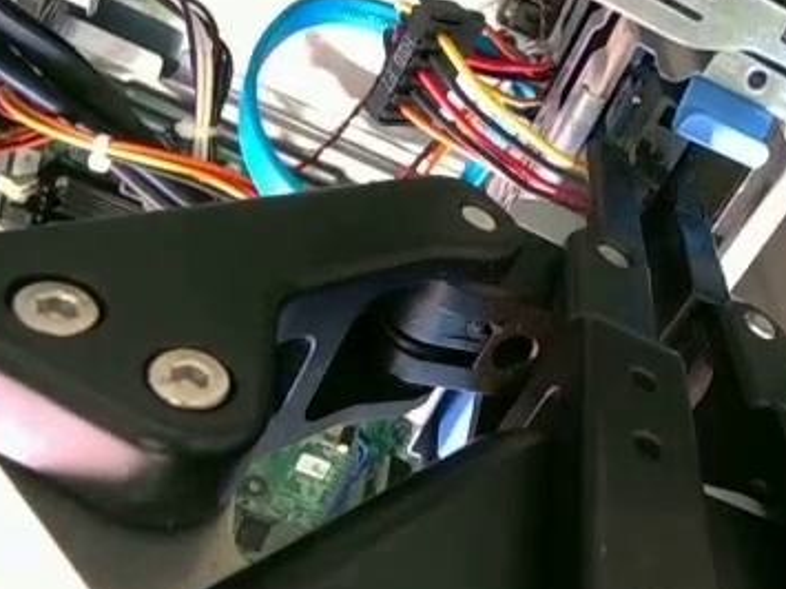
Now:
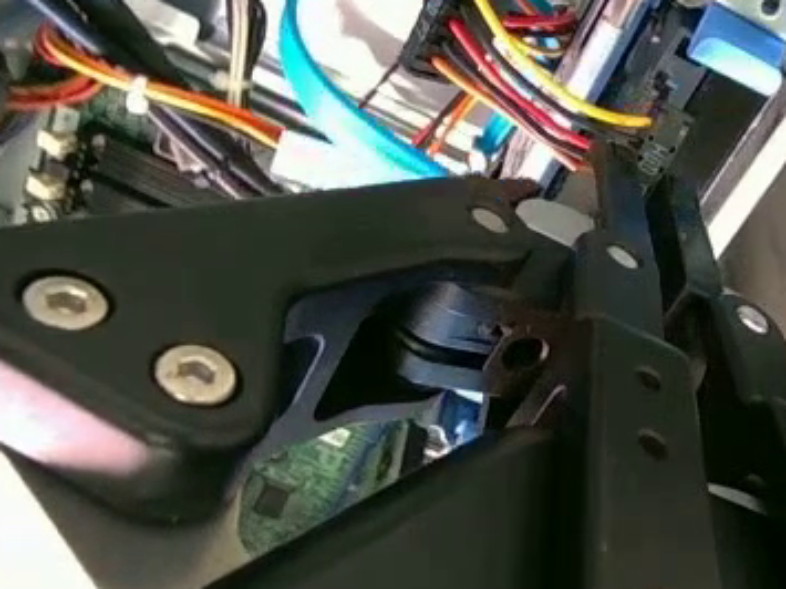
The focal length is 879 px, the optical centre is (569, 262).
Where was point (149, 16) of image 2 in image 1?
[108, 55]
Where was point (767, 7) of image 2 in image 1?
[753, 81]
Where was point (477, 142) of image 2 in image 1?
hidden
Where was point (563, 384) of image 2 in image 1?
on the gripper
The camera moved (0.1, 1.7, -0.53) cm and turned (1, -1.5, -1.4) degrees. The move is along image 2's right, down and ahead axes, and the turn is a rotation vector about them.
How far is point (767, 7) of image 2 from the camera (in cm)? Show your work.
In image 1: (753, 81)
Lens distortion: small
With the camera's turn undone = (753, 81) rotated by (-1, 1.5, 1.4) degrees = (781, 101)
Disparity in y = 101 − 7 = 94 px
Pixels from centre = 101 − 262 = -161 px
Depth = (focal length × move down − pixels from centre × move ahead) / disparity = (879 × 1.7 − (-161) × (-0.53)) / 94 = (1494.3 − 85.33) / 94 = 1408.97 / 94 = 15.0 cm
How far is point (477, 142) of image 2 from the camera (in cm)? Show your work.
In image 1: hidden, so can't triangulate
Depth ≈ 26.0 cm
